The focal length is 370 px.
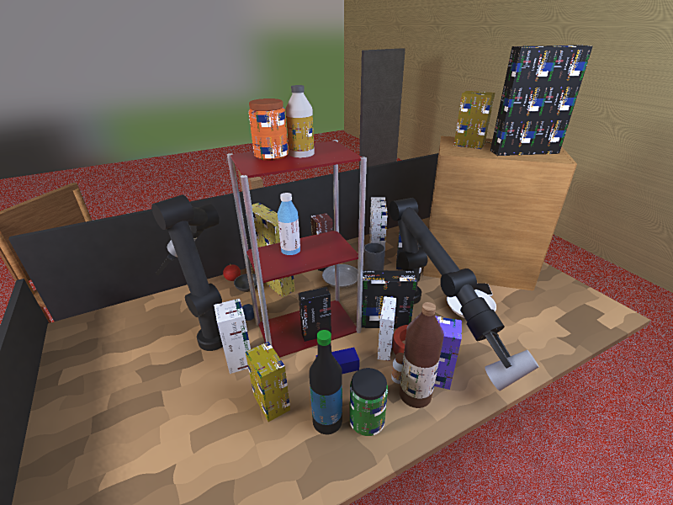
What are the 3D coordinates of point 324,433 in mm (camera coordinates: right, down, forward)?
(-30, 446, 913)

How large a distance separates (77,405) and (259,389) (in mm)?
520

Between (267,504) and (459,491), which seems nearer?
(267,504)

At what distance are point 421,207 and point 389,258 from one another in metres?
0.57

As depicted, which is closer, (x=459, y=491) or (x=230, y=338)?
(x=230, y=338)

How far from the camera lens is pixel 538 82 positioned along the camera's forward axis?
1.10 meters

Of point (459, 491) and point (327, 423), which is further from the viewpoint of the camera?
point (459, 491)

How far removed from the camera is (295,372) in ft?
3.54

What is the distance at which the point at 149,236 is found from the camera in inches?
55.47

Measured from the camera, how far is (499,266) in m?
1.37

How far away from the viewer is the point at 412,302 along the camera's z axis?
1164 millimetres

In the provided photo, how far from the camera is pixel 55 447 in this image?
89.6 centimetres

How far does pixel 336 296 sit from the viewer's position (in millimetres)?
1333

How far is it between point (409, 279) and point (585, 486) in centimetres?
110.8

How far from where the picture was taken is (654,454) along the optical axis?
1494mm

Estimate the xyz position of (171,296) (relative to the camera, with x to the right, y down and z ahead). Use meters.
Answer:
(-0.620, 0.166, 1.386)

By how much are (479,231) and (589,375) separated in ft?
3.69
